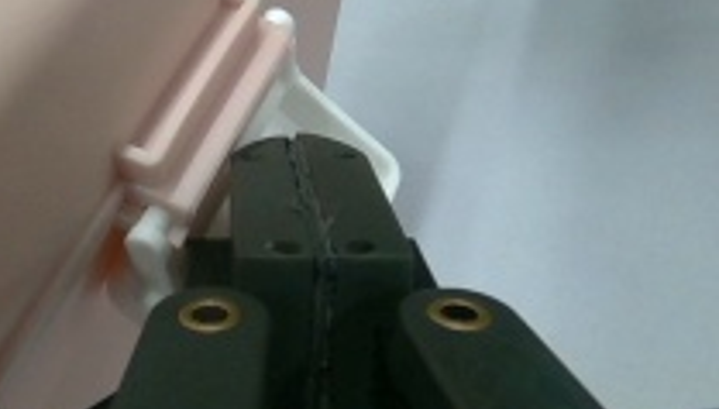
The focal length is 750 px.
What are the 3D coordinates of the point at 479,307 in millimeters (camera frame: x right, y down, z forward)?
(12, 11, 79)

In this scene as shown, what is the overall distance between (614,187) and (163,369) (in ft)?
0.716

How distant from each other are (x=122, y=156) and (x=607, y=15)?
26.4 cm

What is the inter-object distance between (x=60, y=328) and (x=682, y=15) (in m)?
0.291

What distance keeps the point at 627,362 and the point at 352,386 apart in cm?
16.0

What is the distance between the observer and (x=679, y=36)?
0.303m

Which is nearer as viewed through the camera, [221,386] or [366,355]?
[221,386]

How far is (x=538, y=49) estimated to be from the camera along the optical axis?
289mm

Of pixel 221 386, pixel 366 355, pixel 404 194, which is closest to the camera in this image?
pixel 221 386

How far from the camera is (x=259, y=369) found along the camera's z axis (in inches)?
2.58

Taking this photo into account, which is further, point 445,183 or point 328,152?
point 445,183

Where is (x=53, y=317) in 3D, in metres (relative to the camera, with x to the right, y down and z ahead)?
(-0.033, 0.012, 0.078)

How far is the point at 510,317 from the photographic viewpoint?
78 mm

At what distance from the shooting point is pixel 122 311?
0.092 m

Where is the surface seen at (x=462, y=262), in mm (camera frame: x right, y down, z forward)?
(30, 18, 233)

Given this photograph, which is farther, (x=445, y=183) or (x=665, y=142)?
(x=665, y=142)

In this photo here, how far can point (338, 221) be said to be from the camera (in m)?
0.086

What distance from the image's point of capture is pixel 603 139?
269 mm

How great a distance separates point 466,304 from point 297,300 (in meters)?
0.017

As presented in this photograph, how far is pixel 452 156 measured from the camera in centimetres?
25.5

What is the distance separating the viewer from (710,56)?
0.299m

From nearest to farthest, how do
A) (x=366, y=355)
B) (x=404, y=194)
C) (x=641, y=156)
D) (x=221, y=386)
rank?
(x=221, y=386) < (x=366, y=355) < (x=404, y=194) < (x=641, y=156)
